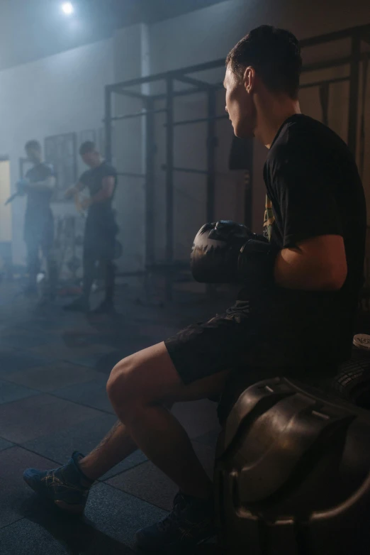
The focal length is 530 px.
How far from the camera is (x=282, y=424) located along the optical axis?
3.54 feet

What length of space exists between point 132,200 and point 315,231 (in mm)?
6282

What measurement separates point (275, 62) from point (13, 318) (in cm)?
444

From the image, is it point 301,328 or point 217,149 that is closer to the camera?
point 301,328

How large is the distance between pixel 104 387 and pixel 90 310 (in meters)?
2.55

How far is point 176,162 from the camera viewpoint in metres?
6.84

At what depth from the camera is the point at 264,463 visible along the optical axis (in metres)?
1.09

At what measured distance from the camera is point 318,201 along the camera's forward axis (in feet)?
3.80

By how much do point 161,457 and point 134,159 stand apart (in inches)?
242

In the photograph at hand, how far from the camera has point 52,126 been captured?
8.48m

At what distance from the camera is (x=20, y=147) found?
9125 millimetres

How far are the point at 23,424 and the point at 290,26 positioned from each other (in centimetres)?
510

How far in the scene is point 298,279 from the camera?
120 cm

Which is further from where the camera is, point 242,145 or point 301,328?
point 242,145

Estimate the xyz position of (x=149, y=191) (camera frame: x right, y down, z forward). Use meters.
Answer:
(-0.42, -1.02, 6.23)

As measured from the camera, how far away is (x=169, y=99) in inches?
217

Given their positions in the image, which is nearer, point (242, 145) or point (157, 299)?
point (242, 145)

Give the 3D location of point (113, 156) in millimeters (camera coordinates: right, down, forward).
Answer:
(-1010, -1697, 7387)

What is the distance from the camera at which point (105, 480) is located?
196 centimetres

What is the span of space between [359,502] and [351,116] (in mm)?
3710

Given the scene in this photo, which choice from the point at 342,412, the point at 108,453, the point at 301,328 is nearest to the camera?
the point at 342,412

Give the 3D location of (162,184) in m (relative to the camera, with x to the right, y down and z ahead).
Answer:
(-0.30, -1.25, 7.03)

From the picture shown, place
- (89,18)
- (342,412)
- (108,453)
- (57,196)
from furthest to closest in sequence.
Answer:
1. (57,196)
2. (89,18)
3. (108,453)
4. (342,412)
